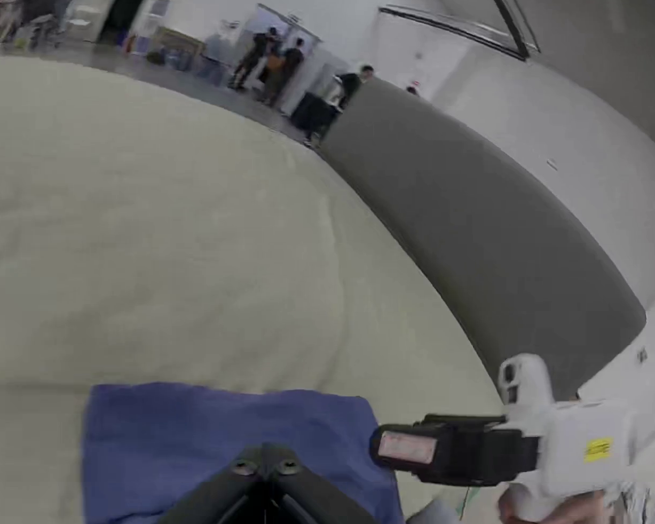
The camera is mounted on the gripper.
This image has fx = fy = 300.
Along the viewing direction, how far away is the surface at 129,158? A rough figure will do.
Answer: About 450 millimetres.
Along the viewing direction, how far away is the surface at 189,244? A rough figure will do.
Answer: About 378 millimetres.
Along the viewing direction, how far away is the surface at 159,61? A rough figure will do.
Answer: About 4469 millimetres.
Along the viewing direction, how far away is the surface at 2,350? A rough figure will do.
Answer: About 131 millimetres.
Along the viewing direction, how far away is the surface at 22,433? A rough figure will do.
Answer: About 107 millimetres.
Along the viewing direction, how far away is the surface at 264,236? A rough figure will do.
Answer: About 521 millimetres.
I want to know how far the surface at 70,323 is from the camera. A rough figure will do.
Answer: About 192 millimetres.
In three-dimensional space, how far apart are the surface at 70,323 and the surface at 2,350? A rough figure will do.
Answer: About 68 millimetres.
